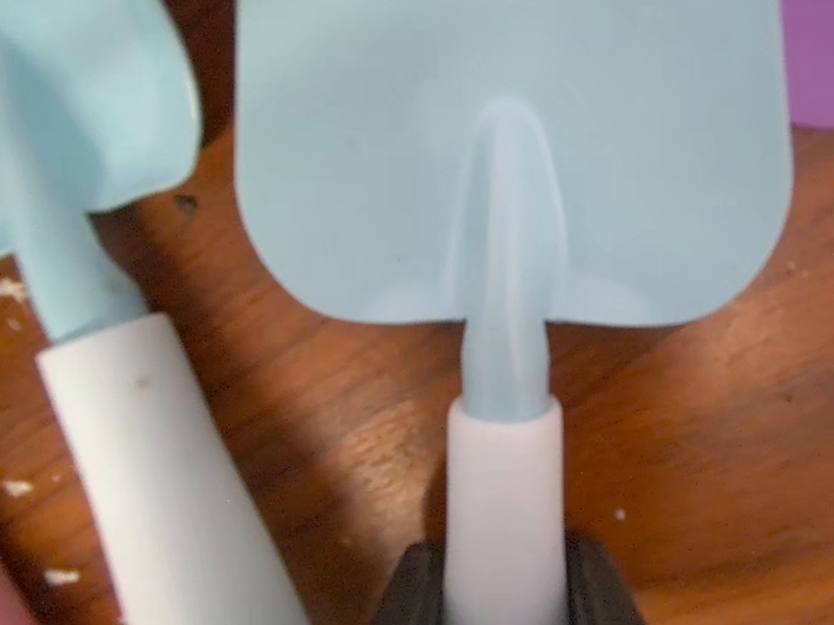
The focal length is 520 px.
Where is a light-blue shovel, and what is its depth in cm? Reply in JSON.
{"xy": [512, 89], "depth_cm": 7.6}
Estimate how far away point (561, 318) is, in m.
0.080
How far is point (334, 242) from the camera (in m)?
0.081
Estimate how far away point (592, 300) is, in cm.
8.0
